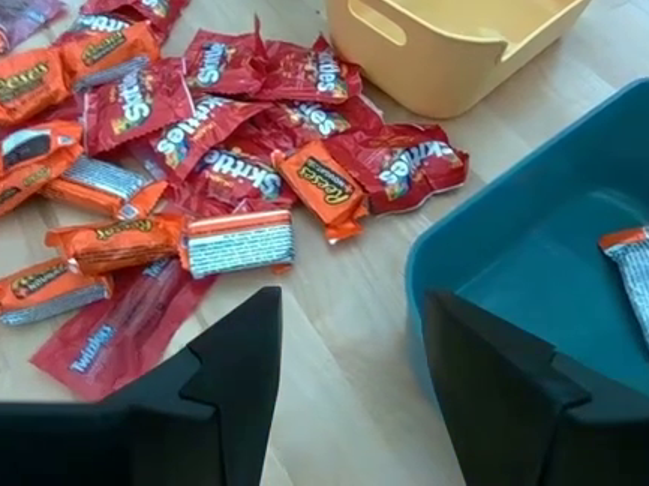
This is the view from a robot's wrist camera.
Select the object farther from the gripper's fingertips: the reddish packet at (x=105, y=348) or the small teal plastic bin at (x=628, y=171).
small teal plastic bin
Does pushing the gripper 70 cm ahead make its fingertips undershoot the orange bin at (x=445, y=12)? Write 1 for yes and 0 for no.
0
Quick one: in the image, is the small teal plastic bin at (x=628, y=171) down or up from the orange bin at (x=445, y=12)?
down
